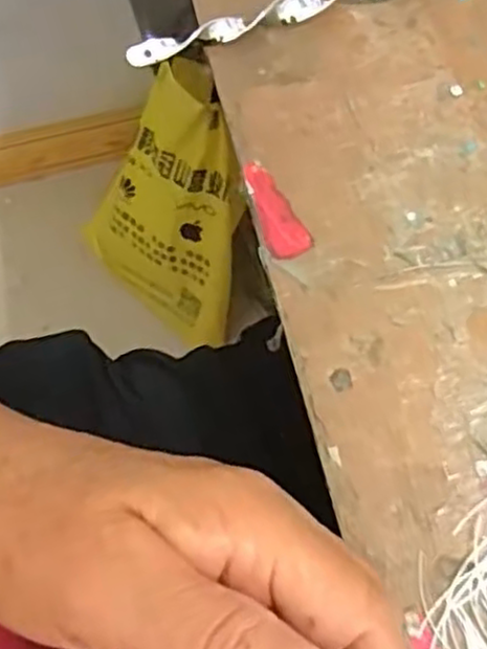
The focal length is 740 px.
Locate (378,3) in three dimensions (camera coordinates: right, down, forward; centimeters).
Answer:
(6.6, -15.8, 34.2)

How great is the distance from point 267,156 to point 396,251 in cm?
7.3

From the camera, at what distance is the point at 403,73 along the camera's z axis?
331mm

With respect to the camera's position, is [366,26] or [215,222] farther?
[215,222]

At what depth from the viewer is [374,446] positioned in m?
0.285

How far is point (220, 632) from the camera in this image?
0.166 m

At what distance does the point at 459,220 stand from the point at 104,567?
20.5 centimetres

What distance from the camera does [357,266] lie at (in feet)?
1.003

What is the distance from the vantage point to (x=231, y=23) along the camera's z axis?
33.2 centimetres

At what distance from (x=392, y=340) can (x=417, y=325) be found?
1.2cm

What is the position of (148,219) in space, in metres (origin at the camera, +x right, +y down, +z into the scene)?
(-0.121, -0.139, 0.961)

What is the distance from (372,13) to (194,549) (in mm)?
271

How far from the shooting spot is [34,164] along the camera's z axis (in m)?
1.142

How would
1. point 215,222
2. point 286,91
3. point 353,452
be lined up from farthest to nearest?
1. point 215,222
2. point 286,91
3. point 353,452

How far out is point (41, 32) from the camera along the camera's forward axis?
0.876 meters

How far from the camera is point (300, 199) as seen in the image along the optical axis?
31.7cm

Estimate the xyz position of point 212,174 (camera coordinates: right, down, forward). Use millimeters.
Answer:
(-36, -178, 862)

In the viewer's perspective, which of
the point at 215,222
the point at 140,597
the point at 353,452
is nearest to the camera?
the point at 140,597

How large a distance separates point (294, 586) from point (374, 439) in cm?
11.2

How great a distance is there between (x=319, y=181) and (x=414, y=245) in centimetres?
5.0

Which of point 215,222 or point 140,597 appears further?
point 215,222

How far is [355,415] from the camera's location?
28.9 centimetres
